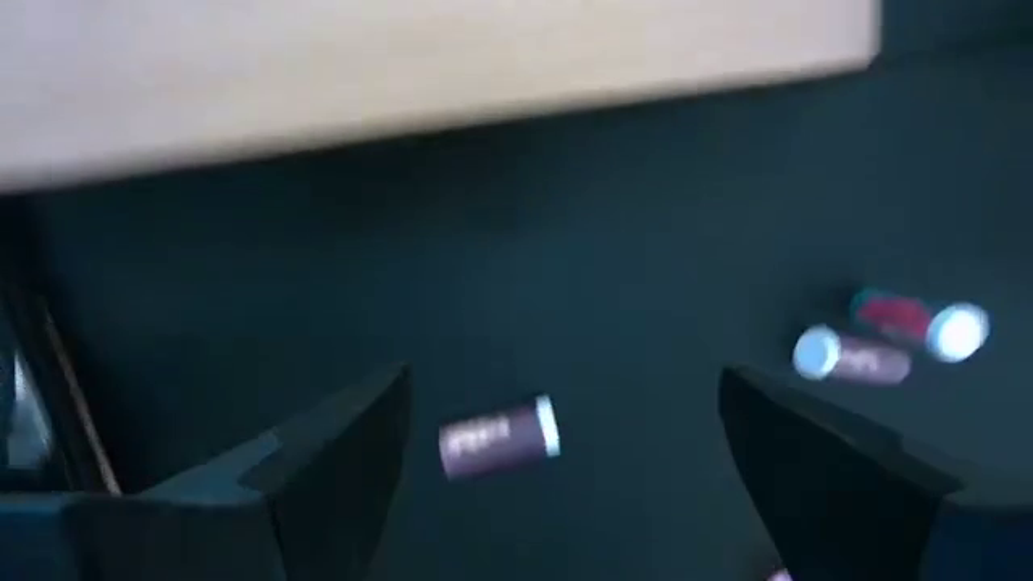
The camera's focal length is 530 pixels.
will need to grip the toppled maroon bottle at (501,438), how wide is it
A rough figure will do.

0.03 m

the depth at the toppled maroon bottle at (501,438)? A rough figure will do.

0.28 m

Quick question, how long is the toppled maroon bottle at (501,438)? A rough figure will do.

0.06 m

i need the depth for the shelf at (434,73)
A rough figure will do.

0.21 m

